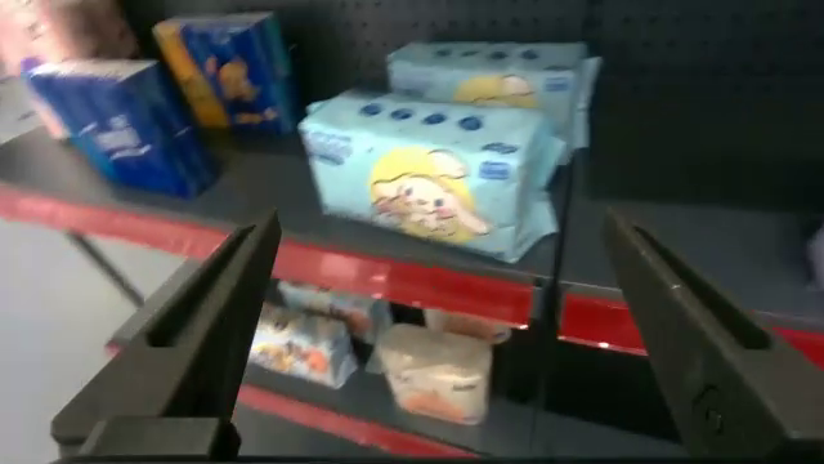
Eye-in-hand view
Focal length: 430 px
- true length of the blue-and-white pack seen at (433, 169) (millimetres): 208
